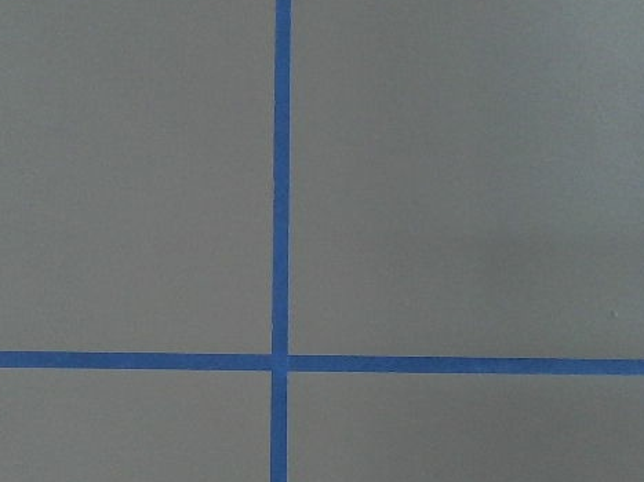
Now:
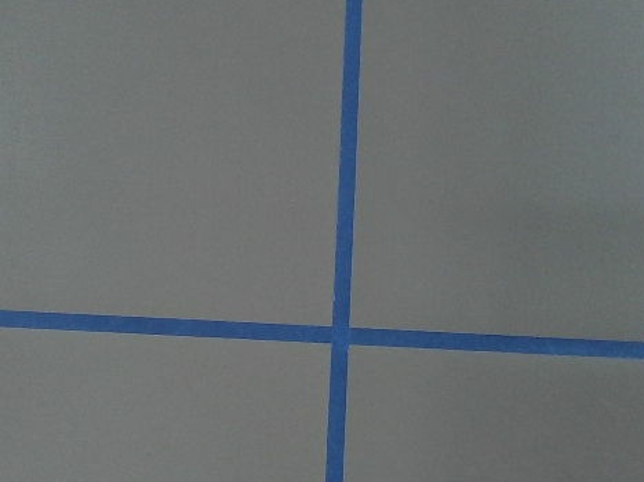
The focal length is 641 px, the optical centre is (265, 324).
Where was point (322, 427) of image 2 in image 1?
[265, 452]
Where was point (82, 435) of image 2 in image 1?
[30, 470]
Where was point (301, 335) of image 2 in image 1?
[242, 364]
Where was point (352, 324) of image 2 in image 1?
[290, 351]
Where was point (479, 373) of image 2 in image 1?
[411, 394]
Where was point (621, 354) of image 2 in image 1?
[542, 371]
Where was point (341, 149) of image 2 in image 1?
[274, 185]
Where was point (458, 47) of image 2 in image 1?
[381, 87]
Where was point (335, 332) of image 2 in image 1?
[275, 360]
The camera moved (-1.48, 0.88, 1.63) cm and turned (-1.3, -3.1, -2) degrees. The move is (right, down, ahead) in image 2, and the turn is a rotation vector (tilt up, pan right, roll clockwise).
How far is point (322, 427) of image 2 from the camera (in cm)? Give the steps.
Match in image 1: (265, 452)
Lens distortion: small
Corrected for the turn = (265, 452) rotated by (1.3, 3.1, 2) degrees = (295, 438)
Parallax in x = 295 - 322 = -27 px
Pixels from centre = 295 - 265 = 30 px
Depth = (focal length × move right - pixels from centre × move ahead) / parallax = (641 × (-1.48) - 30 × 1.63) / (-27) = (-948.68 - 48.9) / (-27) = -997.58 / (-27) = 36.9 cm
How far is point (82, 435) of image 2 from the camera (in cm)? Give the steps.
Match in image 1: (30, 470)
Lens distortion: small
Corrected for the turn = (30, 470) rotated by (1.3, 3.1, 2) degrees = (65, 445)
Parallax in x = 65 - 82 = -17 px
Pixels from centre = 65 - 265 = -200 px
Depth = (focal length × move right - pixels from centre × move ahead) / parallax = (641 × (-1.48) - (-200) × 1.63) / (-17) = (-948.68 - (-326)) / (-17) = -622.68 / (-17) = 36.6 cm
